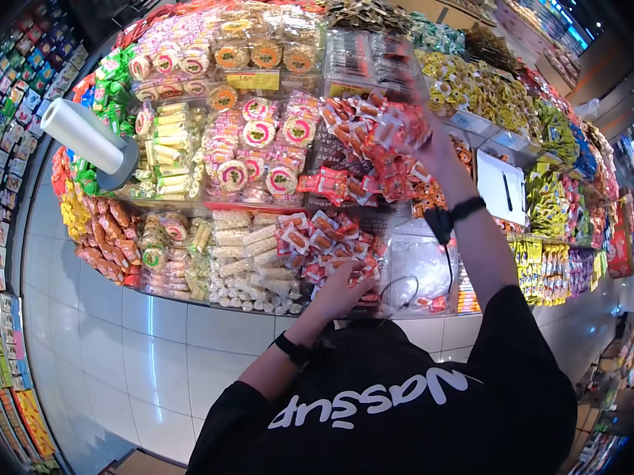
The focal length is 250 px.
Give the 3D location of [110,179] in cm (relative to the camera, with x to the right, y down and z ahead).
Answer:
(-59.7, -17.0, 50.5)

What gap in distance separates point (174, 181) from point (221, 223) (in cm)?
18.7

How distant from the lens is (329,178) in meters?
0.565

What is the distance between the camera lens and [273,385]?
337 mm

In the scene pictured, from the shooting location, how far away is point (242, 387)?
340 mm

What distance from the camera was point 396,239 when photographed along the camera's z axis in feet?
2.894

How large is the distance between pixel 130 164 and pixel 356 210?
646 mm

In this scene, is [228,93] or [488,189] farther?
[488,189]

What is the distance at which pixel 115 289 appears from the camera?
1.222 meters

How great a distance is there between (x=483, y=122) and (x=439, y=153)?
0.434m

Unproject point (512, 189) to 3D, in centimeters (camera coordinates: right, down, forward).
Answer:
(72.8, -17.8, 68.0)

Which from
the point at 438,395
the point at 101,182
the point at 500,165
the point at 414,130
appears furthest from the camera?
the point at 500,165

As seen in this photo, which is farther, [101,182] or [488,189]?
[488,189]

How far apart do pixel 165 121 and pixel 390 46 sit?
0.709 m

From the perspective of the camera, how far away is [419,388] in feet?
0.760

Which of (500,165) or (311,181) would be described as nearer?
(311,181)

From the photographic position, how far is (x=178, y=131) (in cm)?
53.1

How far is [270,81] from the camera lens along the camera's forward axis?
524 millimetres

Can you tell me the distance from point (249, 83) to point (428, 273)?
0.840 m

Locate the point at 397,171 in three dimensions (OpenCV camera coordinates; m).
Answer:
(0.197, -0.161, 0.562)

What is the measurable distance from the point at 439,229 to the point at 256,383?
40.1 centimetres

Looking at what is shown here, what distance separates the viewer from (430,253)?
844 mm

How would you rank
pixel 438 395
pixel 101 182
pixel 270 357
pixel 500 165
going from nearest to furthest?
pixel 438 395
pixel 270 357
pixel 101 182
pixel 500 165
